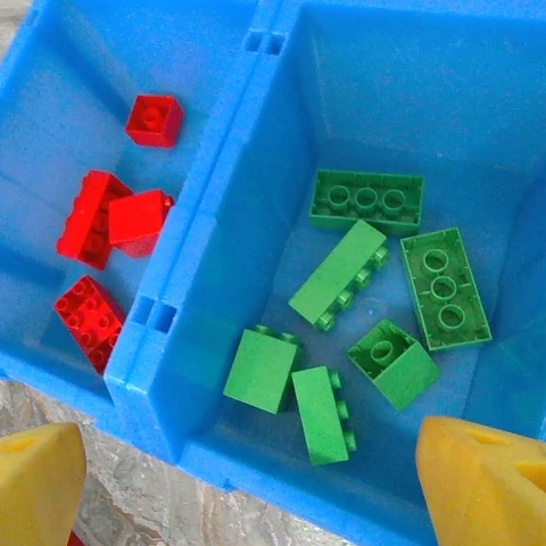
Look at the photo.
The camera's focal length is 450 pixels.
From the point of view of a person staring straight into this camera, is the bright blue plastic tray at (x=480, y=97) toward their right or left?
left
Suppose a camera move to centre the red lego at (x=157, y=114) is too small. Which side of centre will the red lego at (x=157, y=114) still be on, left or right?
left
